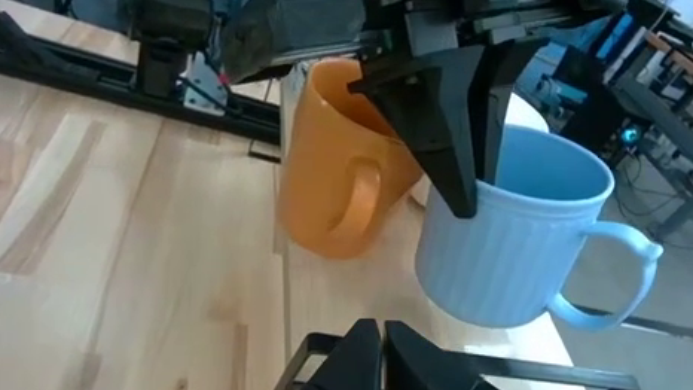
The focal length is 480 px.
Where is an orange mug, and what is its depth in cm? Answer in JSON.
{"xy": [353, 170], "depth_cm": 25.7}
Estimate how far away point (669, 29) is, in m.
3.365
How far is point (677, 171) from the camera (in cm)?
329.1
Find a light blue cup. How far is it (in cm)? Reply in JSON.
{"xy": [494, 259], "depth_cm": 22.8}
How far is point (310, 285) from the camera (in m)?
0.290
